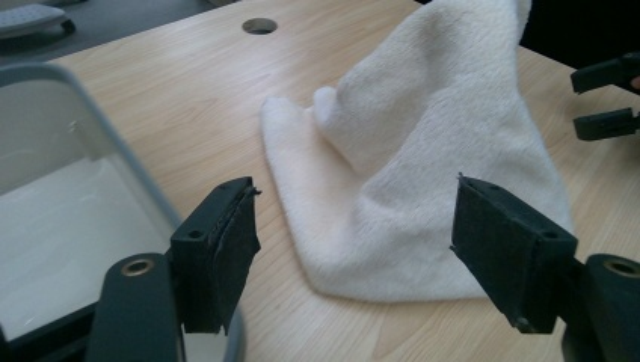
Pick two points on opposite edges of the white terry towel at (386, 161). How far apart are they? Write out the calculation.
True size ≈ 19.5 cm
Opposite edges: (277, 183), (537, 132)
Size in the image = sqrt((537 - 277)^2 + (183 - 132)^2) = 265 px
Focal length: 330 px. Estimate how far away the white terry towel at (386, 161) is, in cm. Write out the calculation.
Depth = focal length * true size / size in the image = 330 * 19.5 / 265 = 24.3 cm
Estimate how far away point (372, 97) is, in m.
0.243
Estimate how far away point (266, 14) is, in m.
0.481
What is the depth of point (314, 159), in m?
0.300
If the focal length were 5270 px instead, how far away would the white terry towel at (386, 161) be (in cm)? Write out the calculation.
Depth = focal length * true size / size in the image = 5270 * 19.5 / 265 = 387.8 cm
